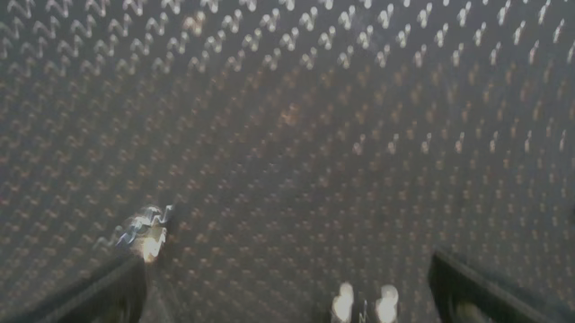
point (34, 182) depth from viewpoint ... 23.5 cm
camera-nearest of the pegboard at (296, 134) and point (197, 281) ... The pegboard at (296, 134)
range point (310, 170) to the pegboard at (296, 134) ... 3.0 cm
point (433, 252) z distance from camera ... 24.9 cm
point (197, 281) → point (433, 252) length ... 21.0 cm
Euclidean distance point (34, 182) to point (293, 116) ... 21.7 cm
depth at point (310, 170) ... 22.6 cm
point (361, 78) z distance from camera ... 20.2 cm
